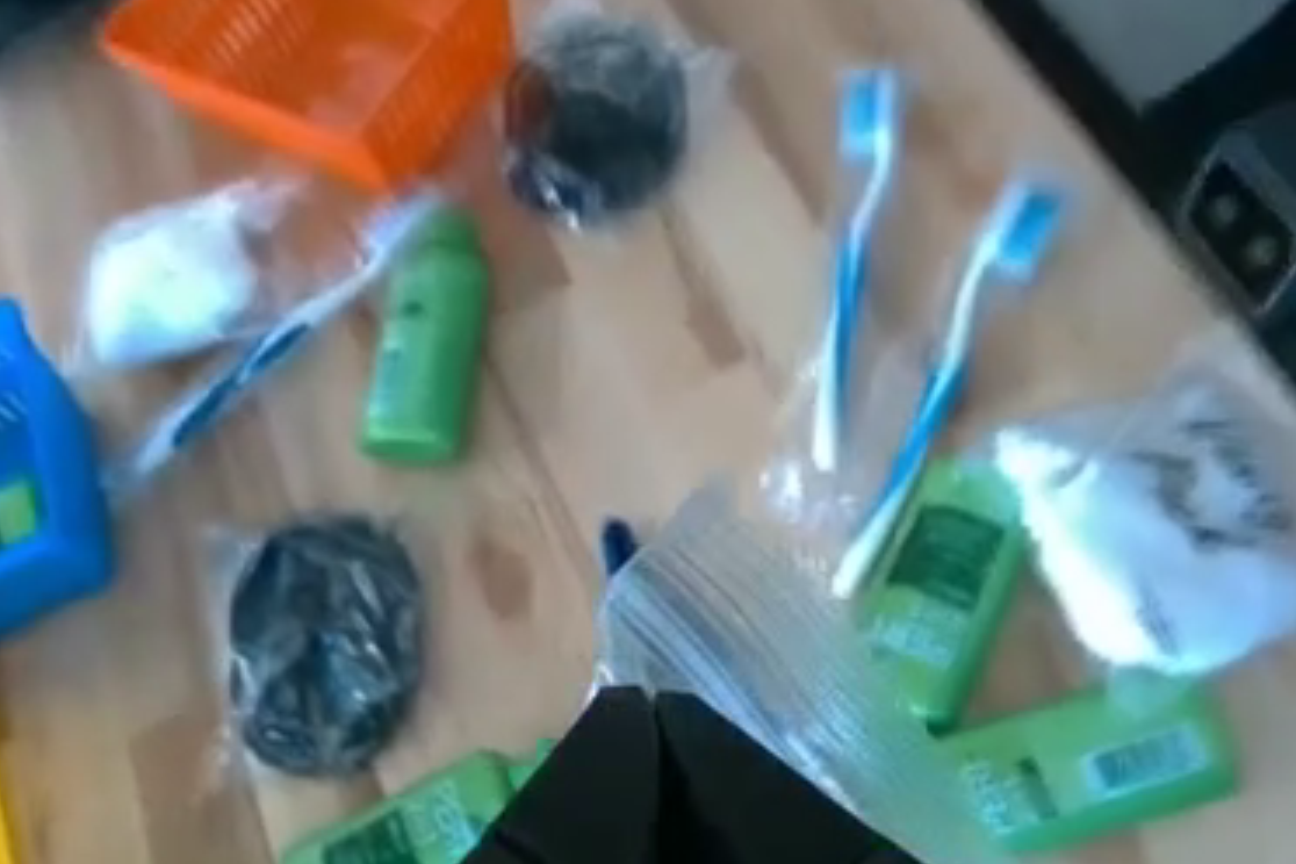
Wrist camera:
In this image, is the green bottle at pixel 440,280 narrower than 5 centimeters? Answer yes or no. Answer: yes
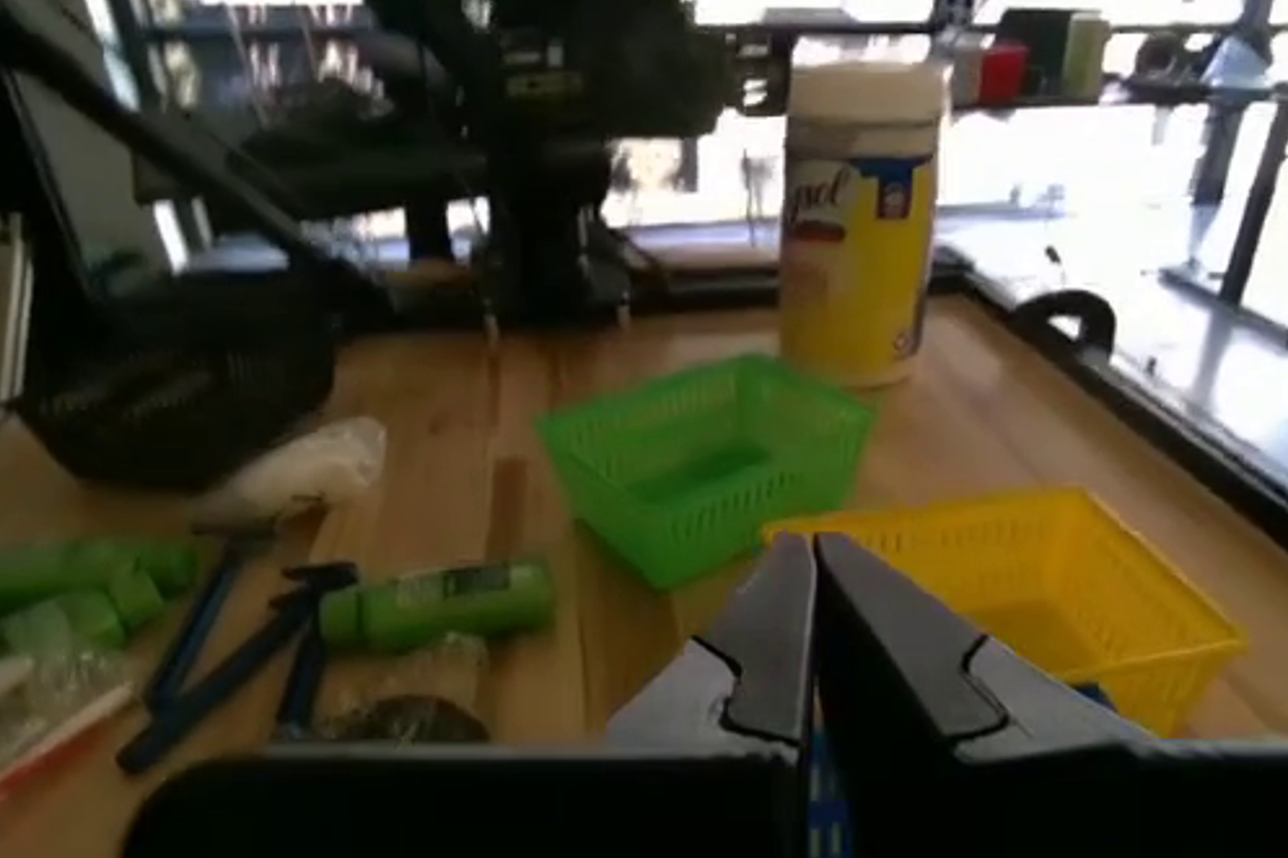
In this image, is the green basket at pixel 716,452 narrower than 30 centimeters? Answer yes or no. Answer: yes
